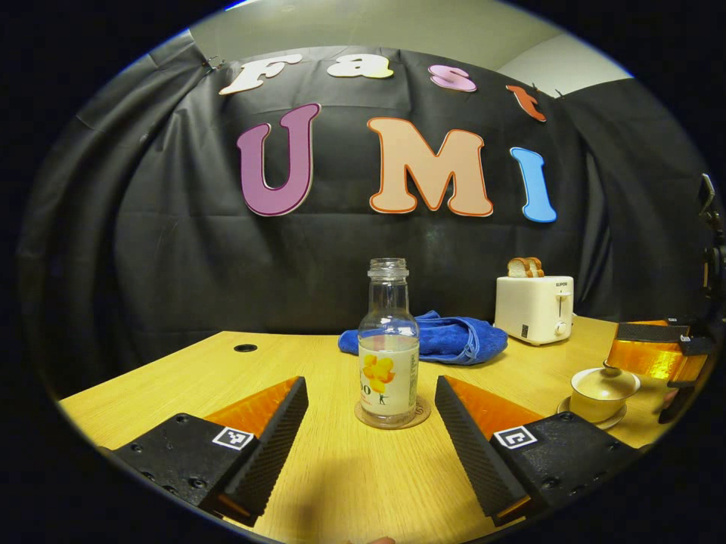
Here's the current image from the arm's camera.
Say whether the point at x=422, y=225 is located less than 40 inches from the camera that shot this. Answer yes or no.
Answer: yes
For the point at x=465, y=357 and the point at x=327, y=431, which is farther from the camera?
Answer: the point at x=465, y=357
Could you check which is nearer to the camera, the point at x=233, y=366 or the point at x=556, y=208?
Answer: the point at x=233, y=366
What is the distance between the point at x=327, y=431 and the point at x=289, y=127, measured point to point? In inches, please.
Answer: 27.8 inches
Does the point at x=289, y=127 lie beyond 11 inches of the camera? Answer yes or no.
Answer: yes
